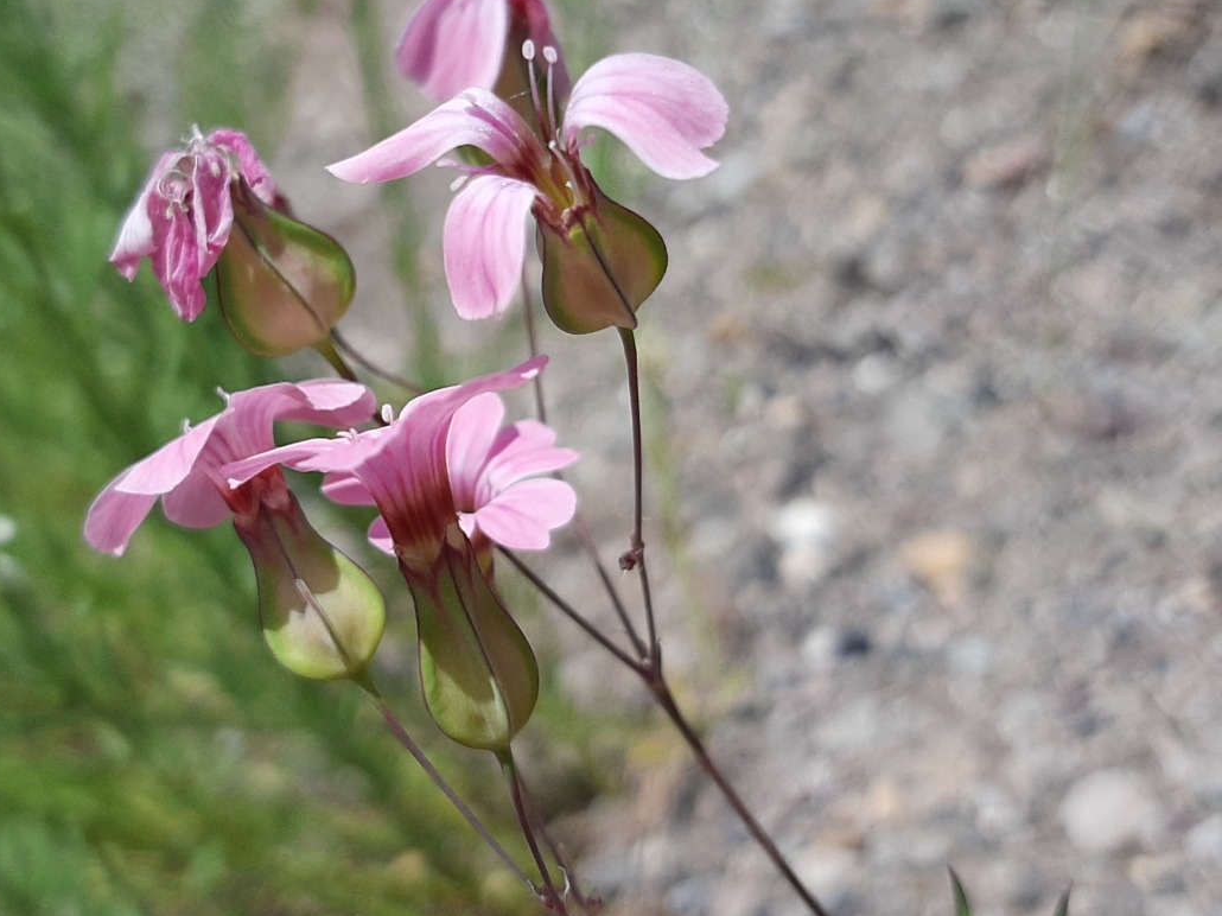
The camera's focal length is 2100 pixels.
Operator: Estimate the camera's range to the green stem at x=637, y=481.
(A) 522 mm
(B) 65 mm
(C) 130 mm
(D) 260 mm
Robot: (C) 130 mm
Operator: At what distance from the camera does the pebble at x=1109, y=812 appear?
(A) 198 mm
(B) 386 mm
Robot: (A) 198 mm
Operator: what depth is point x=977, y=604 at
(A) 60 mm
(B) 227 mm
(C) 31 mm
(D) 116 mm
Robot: (B) 227 mm
